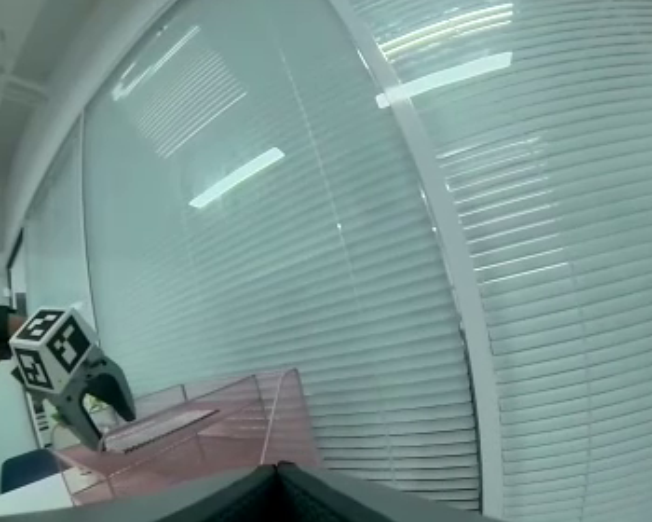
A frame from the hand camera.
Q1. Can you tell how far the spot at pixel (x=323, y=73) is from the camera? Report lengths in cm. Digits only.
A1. 57.2

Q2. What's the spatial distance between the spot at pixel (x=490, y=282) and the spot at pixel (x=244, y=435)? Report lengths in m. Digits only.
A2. 0.461

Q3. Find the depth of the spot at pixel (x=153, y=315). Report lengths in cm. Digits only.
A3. 67.8

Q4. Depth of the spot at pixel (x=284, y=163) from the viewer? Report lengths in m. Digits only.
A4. 0.579

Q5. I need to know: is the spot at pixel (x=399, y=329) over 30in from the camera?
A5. Nope

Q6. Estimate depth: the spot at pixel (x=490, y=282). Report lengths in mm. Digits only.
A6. 408

